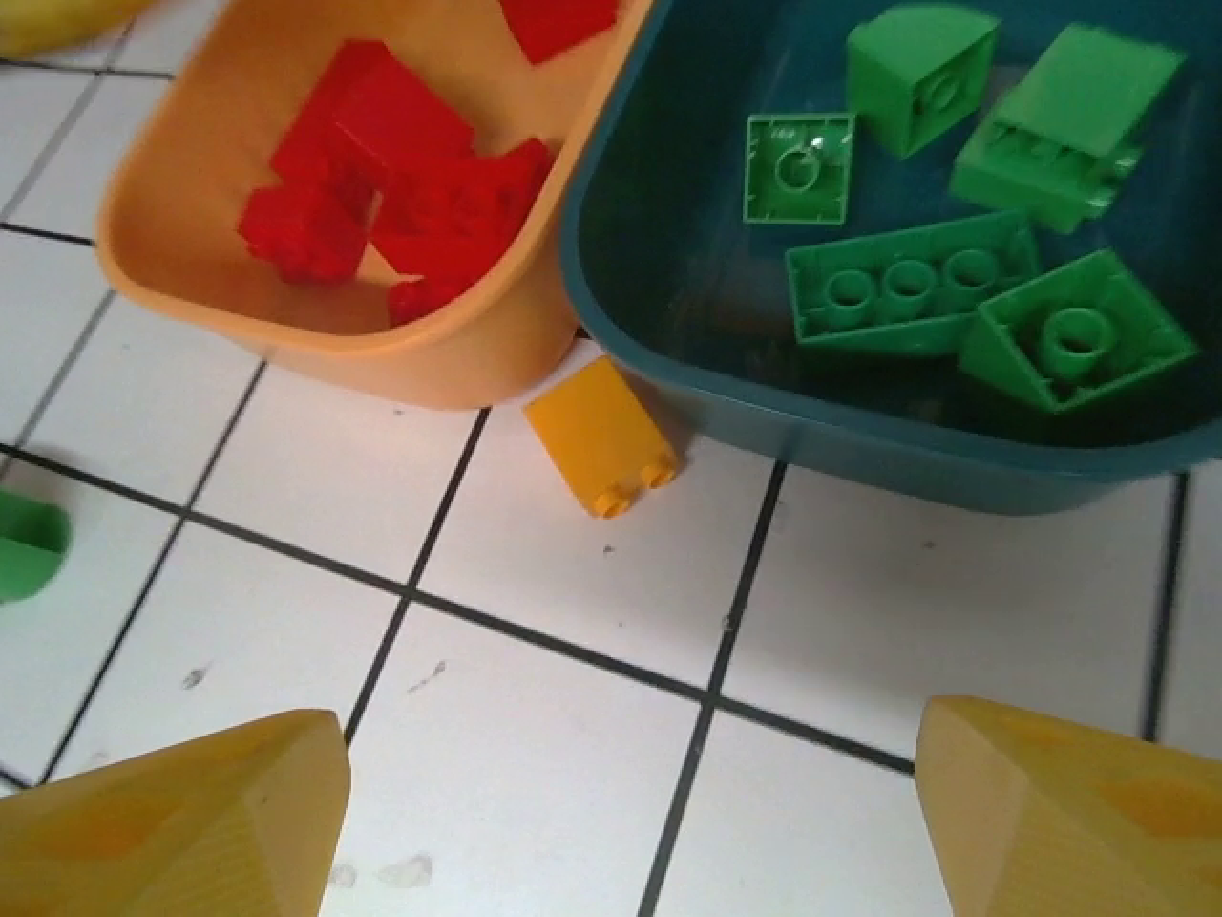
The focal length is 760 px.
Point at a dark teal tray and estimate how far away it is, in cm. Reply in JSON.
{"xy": [860, 430], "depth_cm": 15.1}
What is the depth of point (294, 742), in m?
0.08
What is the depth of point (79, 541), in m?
0.28
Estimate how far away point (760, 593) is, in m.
0.21
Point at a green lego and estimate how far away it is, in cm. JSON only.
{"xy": [29, 545], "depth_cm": 26.6}
